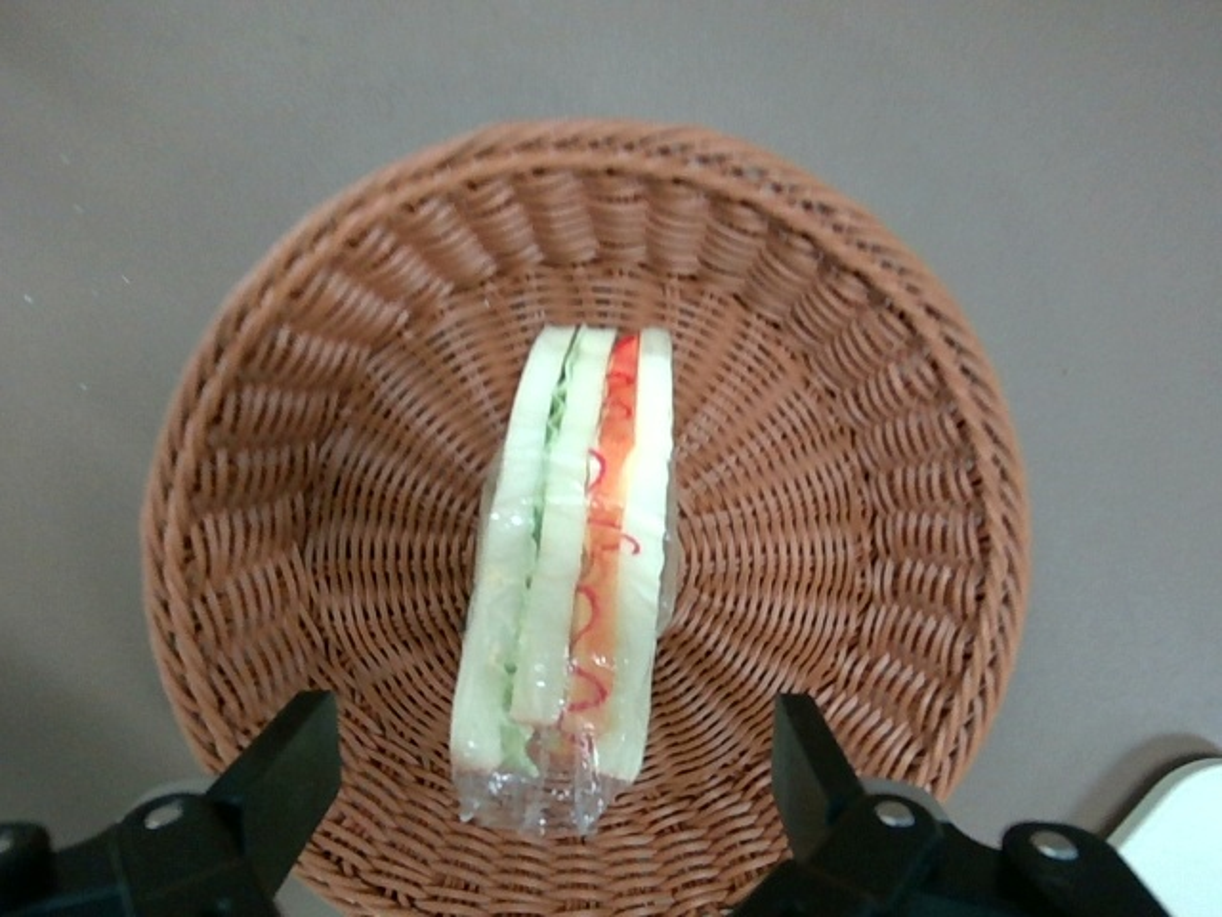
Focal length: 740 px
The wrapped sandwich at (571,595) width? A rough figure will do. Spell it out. Five centimetres.
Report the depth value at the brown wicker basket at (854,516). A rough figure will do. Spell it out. Twenty-nine centimetres.
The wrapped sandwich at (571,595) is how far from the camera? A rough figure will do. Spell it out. Nineteen centimetres.
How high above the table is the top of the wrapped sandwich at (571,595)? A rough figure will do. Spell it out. Thirteen centimetres.
